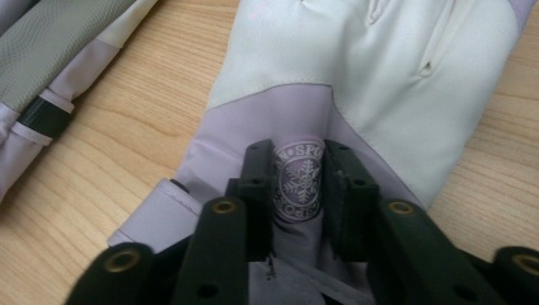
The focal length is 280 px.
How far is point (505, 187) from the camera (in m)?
0.109
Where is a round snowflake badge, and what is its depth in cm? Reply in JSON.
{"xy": [296, 200], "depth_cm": 9.3}
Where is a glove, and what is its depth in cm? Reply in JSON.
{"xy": [368, 74], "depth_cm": 10.7}
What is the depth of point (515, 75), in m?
0.124
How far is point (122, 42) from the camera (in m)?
0.160
